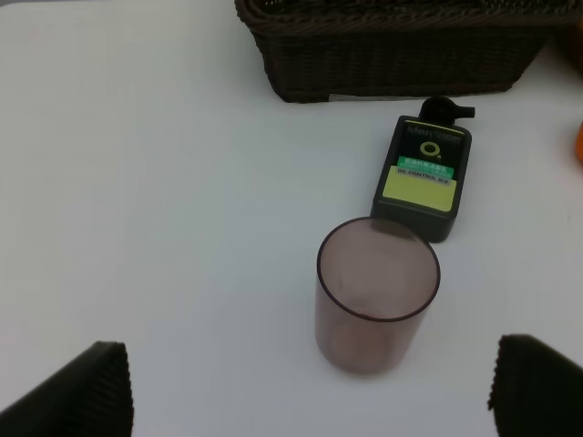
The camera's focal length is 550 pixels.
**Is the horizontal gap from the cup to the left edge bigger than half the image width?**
yes

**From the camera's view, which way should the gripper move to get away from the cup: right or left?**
left

